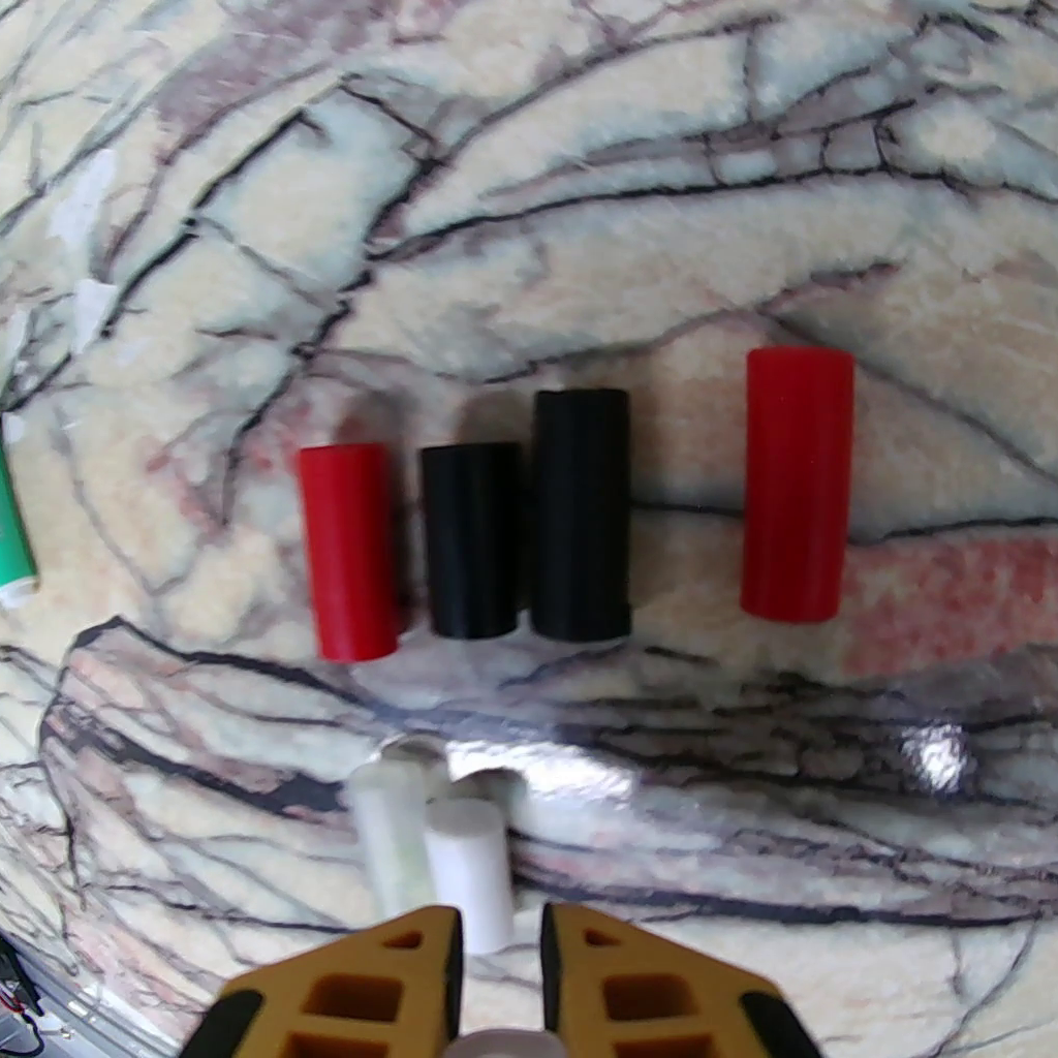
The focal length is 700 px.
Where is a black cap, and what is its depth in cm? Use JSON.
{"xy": [583, 428], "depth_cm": 10.1}
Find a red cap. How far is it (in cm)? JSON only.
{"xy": [799, 387], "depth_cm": 8.6}
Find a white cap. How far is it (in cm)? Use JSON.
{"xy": [463, 832], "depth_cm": 11.9}
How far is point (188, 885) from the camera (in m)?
0.176
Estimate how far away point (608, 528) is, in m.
0.102
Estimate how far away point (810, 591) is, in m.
0.090
